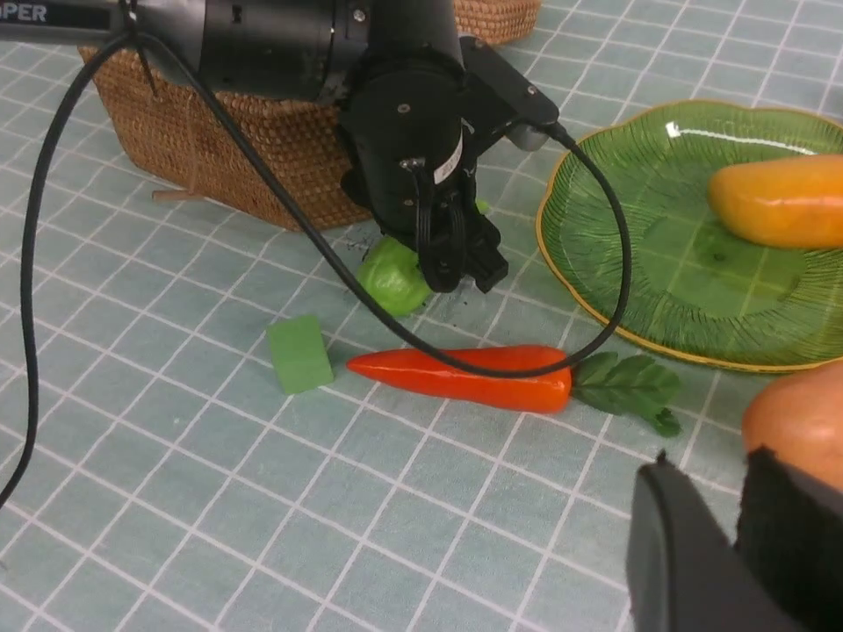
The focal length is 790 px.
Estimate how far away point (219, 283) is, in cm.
60.2
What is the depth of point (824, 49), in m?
0.70
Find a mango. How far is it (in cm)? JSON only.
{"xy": [815, 203], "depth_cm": 50.2}
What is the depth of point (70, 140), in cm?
74.2
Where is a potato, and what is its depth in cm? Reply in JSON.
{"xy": [830, 415], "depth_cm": 40.5}
